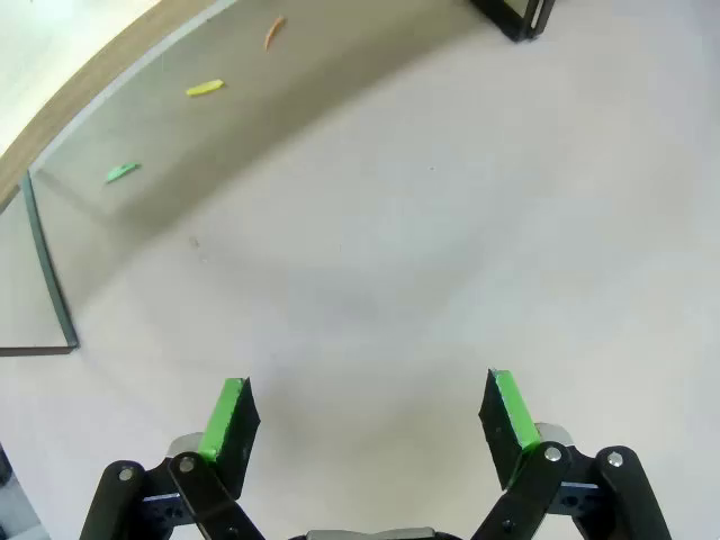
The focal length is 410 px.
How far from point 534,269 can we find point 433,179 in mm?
80

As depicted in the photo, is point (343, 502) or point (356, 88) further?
point (356, 88)

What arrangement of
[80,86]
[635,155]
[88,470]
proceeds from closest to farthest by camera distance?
[80,86], [635,155], [88,470]

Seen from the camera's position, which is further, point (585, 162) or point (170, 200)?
point (170, 200)

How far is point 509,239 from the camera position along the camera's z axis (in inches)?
8.96

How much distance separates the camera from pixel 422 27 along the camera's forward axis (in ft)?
0.806

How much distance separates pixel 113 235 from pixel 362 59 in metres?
0.217

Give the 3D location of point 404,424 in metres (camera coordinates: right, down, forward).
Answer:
(0.025, 0.086, 0.226)

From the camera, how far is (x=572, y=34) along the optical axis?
233 millimetres

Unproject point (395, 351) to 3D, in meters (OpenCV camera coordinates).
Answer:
(0.020, 0.043, 0.230)

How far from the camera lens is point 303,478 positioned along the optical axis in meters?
0.230

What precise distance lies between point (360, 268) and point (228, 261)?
8.3 cm

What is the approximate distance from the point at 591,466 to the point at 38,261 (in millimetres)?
384

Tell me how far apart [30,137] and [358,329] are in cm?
19.0

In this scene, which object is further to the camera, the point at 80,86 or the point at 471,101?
the point at 471,101

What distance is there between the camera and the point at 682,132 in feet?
0.712

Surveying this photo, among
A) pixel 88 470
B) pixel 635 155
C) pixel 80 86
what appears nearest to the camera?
pixel 80 86

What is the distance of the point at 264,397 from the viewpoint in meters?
0.237

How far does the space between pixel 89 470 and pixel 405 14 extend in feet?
1.386

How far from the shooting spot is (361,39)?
25.0cm

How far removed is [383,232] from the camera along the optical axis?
237 millimetres

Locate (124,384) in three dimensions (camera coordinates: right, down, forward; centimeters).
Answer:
(-16.8, 7.6, 24.9)

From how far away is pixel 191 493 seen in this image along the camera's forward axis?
0.265ft
